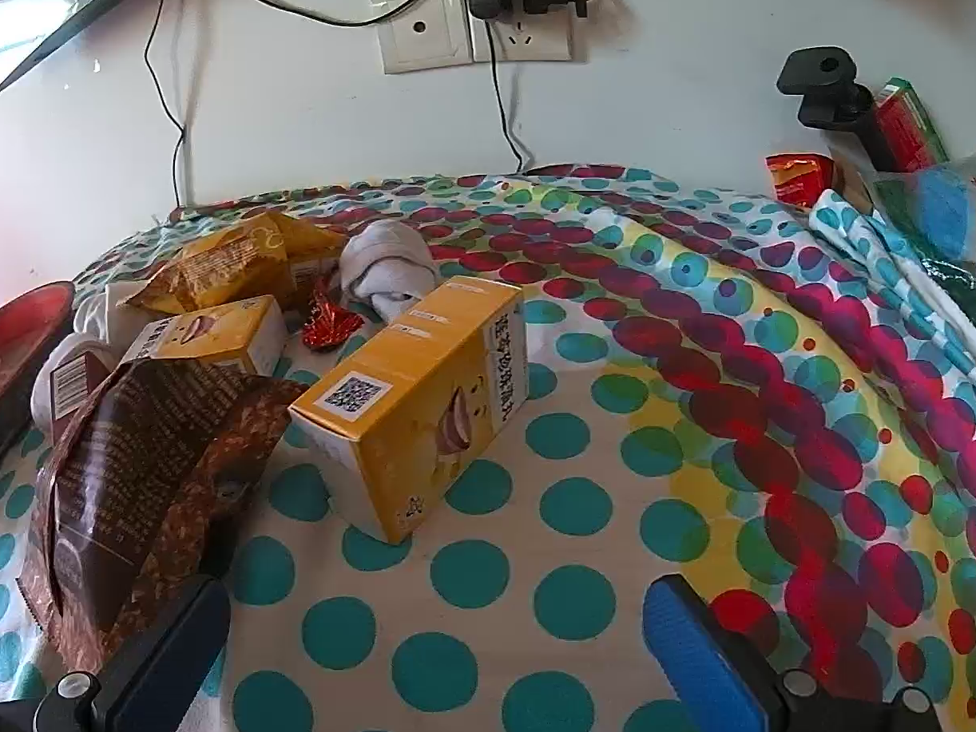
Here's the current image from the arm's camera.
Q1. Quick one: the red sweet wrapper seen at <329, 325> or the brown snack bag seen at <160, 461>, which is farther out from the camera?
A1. The red sweet wrapper sits farther back.

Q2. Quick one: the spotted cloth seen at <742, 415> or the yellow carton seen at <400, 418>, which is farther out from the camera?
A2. The spotted cloth sits farther back.

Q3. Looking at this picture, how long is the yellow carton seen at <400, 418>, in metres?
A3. Probably 0.089 m.

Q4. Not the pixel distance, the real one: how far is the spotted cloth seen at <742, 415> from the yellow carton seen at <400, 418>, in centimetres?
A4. Around 13.9 cm.

